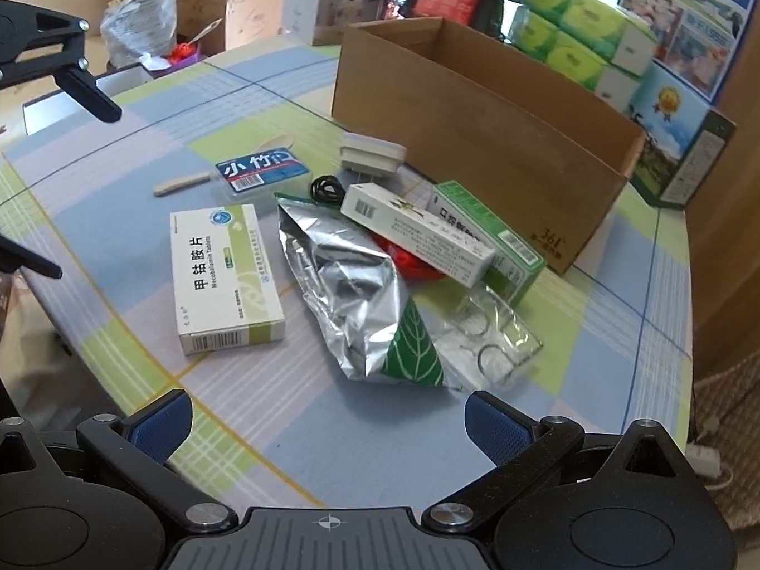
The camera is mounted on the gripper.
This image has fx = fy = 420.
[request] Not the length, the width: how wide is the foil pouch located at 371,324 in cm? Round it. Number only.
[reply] 7
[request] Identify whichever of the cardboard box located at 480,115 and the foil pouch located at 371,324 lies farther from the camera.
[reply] cardboard box
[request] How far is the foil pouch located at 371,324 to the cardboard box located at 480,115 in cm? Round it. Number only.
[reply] 24
